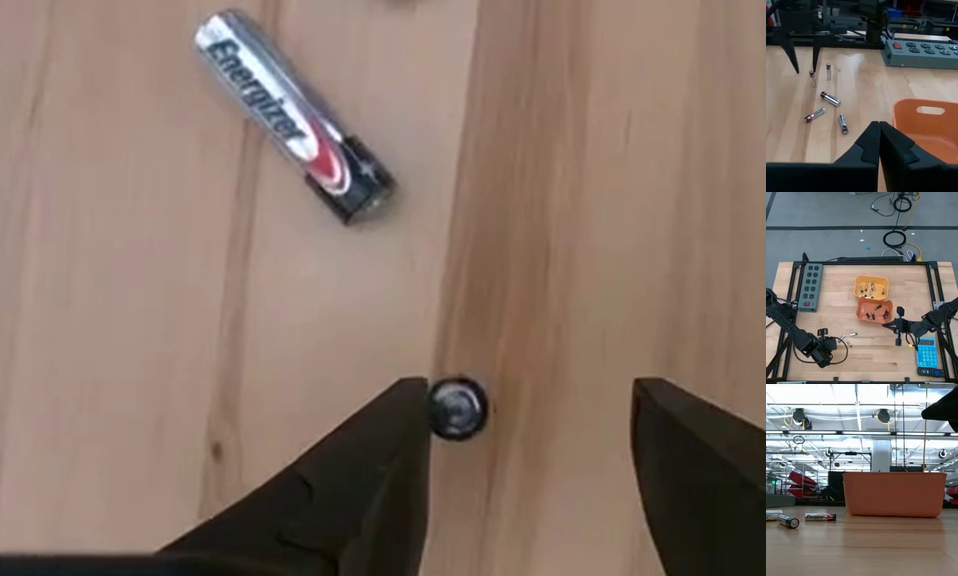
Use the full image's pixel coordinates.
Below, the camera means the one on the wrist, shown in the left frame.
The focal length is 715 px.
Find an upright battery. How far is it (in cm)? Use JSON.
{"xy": [457, 409], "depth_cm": 14.7}
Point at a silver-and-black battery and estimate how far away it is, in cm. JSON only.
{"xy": [295, 118], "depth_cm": 14.2}
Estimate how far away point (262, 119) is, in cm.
14.3
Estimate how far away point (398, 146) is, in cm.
14.9
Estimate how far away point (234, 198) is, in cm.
15.2
